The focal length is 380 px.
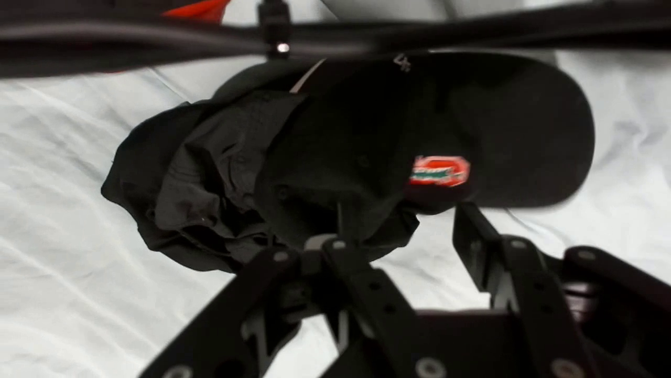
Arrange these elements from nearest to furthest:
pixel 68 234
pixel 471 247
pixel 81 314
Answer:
pixel 471 247
pixel 68 234
pixel 81 314

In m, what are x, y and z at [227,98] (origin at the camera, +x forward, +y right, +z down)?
(0.340, -0.097, -0.081)

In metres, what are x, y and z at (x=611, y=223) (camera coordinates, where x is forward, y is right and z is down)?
(0.406, 0.288, 0.036)

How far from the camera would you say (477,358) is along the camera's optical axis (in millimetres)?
82

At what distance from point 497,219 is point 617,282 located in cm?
31.0

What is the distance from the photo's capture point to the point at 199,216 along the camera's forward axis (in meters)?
0.319

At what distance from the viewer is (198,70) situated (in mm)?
336

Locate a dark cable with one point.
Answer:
[158, 42]

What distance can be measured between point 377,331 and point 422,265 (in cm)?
36.3

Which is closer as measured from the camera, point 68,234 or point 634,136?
point 634,136

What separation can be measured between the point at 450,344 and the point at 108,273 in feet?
1.502

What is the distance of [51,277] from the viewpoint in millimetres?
438

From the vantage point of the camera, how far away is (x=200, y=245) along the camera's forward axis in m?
0.359

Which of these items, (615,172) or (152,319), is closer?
(615,172)

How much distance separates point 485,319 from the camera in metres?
0.095

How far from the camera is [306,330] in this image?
1.569 feet

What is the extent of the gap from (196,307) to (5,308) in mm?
222

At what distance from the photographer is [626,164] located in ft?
1.219
